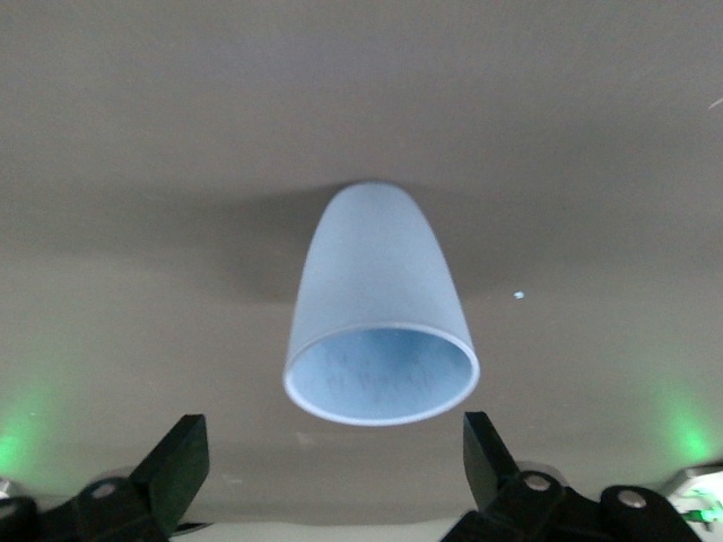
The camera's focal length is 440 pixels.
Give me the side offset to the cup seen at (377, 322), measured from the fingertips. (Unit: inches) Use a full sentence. The off-center distance of the cup seen at (377, 322) from the gripper centerline is 0.6 inches to the right.
